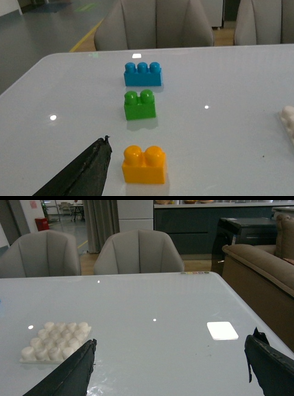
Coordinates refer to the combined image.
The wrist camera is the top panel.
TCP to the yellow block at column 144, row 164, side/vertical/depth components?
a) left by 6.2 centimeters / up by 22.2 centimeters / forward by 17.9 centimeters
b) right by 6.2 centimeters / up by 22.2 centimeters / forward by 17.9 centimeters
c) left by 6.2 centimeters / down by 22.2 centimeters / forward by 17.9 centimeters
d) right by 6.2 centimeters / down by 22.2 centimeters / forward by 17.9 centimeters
c
